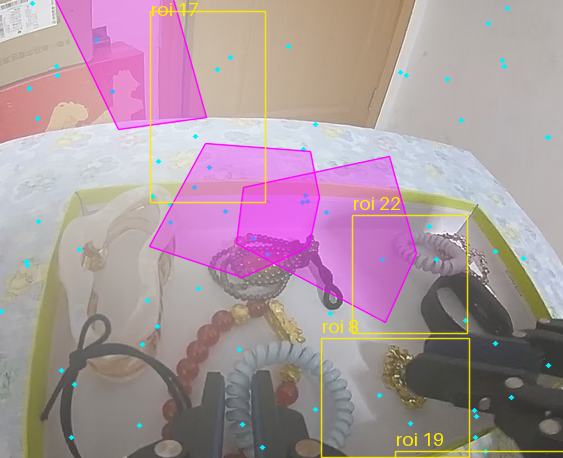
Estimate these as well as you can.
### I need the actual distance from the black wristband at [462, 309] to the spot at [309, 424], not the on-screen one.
That's roughly 131 mm.

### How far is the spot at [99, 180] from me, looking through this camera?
Maybe 217 mm.

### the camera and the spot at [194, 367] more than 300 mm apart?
No

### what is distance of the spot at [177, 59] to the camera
It's about 760 mm away.

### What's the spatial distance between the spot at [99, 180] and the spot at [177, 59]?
Approximately 685 mm.

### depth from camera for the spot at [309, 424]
It's roughly 124 mm from the lens.

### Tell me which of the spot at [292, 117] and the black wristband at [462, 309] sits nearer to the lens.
The black wristband at [462, 309] is the nearer one.

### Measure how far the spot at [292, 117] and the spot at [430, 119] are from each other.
590 mm

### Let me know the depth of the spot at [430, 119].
Roughly 1257 mm.

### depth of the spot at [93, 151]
That's 244 mm.

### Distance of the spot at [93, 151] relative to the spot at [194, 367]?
roughly 206 mm

